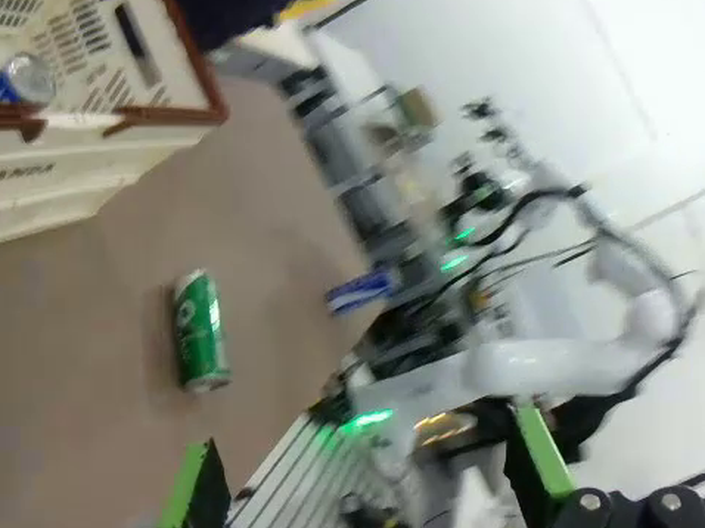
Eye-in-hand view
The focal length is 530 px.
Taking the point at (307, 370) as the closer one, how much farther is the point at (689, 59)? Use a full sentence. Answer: Along the viewing axis, the point at (689, 59) lies beyond the point at (307, 370) by 1.93 m.
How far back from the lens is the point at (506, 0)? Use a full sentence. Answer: The point at (506, 0) lies at roughly 3.07 m from the camera.
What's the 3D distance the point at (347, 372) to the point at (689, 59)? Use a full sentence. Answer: The actual distance between the point at (347, 372) and the point at (689, 59) is close to 3.15 m.
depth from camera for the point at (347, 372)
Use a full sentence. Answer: Relative to the camera, the point at (347, 372) sits at a depth of 1.19 m.
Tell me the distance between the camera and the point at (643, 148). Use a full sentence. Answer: The camera is separated from the point at (643, 148) by 3.11 m.
